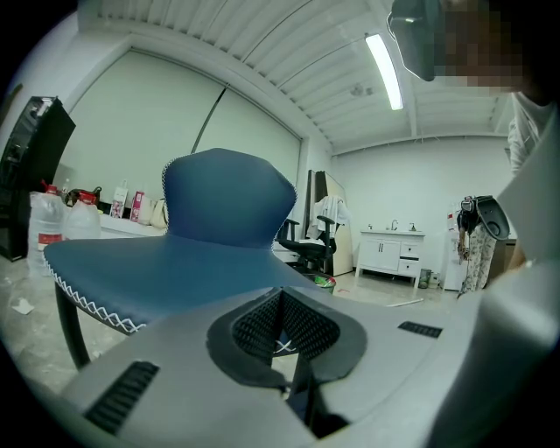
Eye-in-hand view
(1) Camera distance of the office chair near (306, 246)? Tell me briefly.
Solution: 1.25 m from the camera.
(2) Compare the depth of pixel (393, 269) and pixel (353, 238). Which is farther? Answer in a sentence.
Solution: My answer is pixel (353, 238).
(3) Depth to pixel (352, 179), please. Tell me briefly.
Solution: 2.68 m, roughly.
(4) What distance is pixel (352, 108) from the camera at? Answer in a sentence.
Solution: I'd estimate 1.76 m.
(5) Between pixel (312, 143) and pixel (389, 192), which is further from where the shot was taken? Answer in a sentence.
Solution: Pixel (312, 143) lies farther out.
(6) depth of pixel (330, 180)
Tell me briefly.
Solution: 2.32 m or so.
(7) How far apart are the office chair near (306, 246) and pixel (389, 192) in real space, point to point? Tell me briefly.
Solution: 2.18 m
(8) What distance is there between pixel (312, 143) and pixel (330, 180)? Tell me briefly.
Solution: Roughly 0.92 m.
